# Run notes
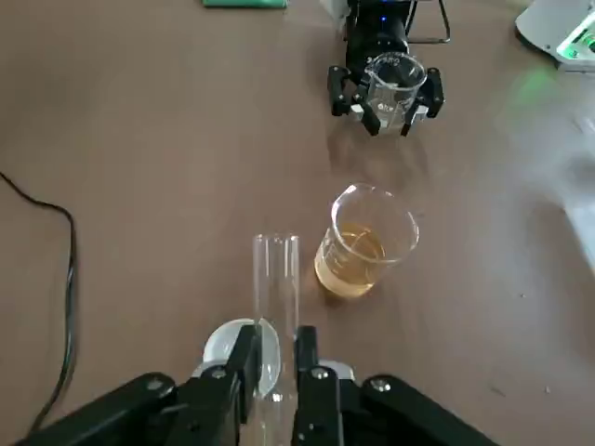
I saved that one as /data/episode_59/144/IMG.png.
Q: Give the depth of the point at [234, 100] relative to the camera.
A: about 49.2 cm
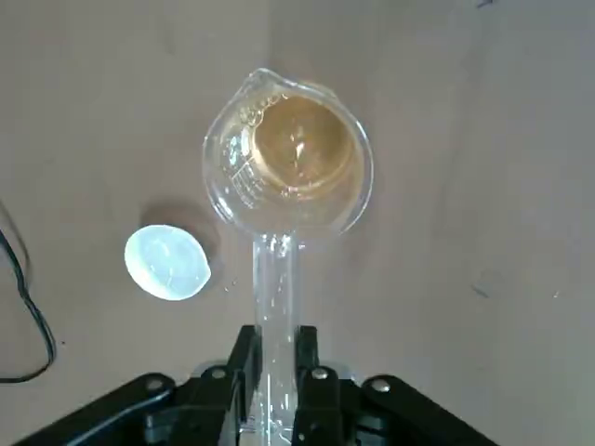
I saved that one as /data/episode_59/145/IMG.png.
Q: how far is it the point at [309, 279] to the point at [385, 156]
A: about 11.8 cm
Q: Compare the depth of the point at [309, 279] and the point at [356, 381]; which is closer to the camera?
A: the point at [309, 279]
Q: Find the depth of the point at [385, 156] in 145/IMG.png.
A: about 25.3 cm
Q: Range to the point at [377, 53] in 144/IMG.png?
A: about 43.5 cm
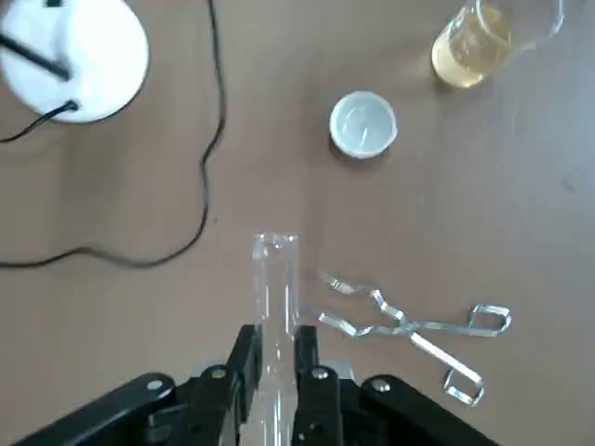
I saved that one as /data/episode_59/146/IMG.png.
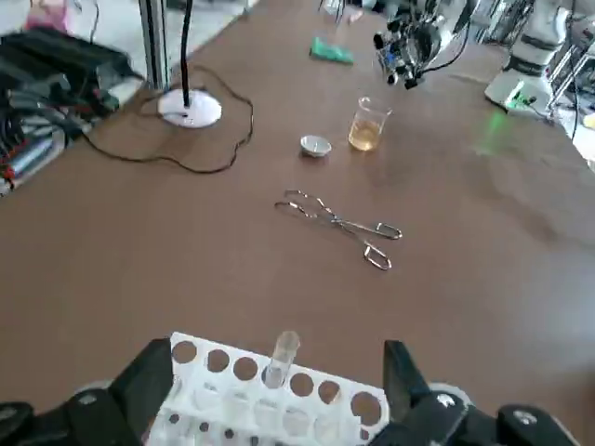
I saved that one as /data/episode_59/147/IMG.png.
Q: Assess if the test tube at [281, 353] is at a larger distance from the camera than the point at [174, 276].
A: nope
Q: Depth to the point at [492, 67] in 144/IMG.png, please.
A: about 64.7 cm
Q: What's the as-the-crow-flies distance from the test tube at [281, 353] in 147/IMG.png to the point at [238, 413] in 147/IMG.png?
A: about 6.9 cm
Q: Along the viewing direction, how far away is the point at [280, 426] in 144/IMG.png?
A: about 14.0 cm
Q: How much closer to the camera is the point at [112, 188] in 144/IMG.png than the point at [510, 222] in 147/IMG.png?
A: 36.4 cm
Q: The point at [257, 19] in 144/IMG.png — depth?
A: about 59.7 cm
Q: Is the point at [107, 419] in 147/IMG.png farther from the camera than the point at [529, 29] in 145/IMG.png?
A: nope
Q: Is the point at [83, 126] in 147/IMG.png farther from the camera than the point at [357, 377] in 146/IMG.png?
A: yep
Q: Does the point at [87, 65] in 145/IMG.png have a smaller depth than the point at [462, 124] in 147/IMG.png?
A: yep
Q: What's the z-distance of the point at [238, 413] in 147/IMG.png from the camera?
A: about 31.7 cm
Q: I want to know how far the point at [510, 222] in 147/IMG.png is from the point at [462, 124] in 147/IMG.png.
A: about 40.7 cm
